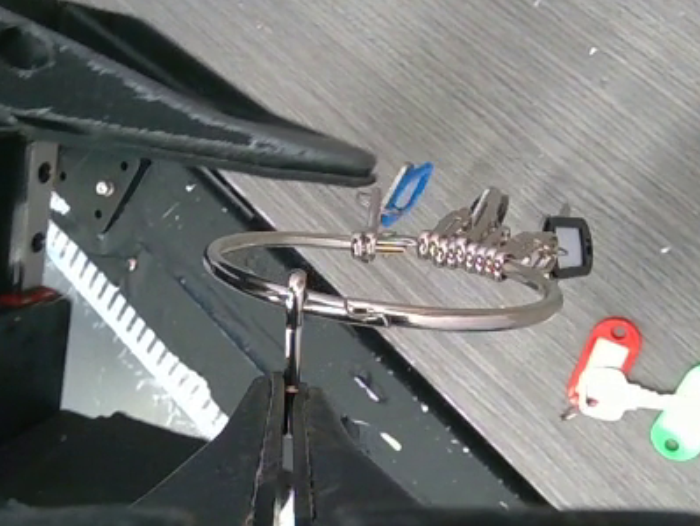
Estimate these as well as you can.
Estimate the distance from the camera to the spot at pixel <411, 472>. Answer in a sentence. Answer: Relative to the camera, the spot at pixel <411, 472> sits at a depth of 0.379 metres.
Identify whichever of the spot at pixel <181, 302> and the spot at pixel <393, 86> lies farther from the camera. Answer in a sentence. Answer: Of the two, the spot at pixel <181, 302> and the spot at pixel <393, 86>, the farther is the spot at pixel <181, 302>.
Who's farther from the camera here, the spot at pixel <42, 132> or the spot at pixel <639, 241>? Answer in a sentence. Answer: Comparing how far the spot at pixel <42, 132> and the spot at pixel <639, 241> are from the camera, the farther is the spot at pixel <639, 241>.
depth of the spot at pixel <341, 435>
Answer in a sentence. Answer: Seen from the camera, the spot at pixel <341, 435> lies at a depth of 0.106 metres.
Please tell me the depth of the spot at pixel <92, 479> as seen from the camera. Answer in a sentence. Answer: The spot at pixel <92, 479> is at a depth of 0.168 metres.
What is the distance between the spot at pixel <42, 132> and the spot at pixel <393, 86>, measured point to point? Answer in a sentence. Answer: The segment joining the spot at pixel <42, 132> and the spot at pixel <393, 86> has a length of 0.252 metres.
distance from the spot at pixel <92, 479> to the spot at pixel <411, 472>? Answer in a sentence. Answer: A string stretched from the spot at pixel <92, 479> to the spot at pixel <411, 472> would measure 0.241 metres.
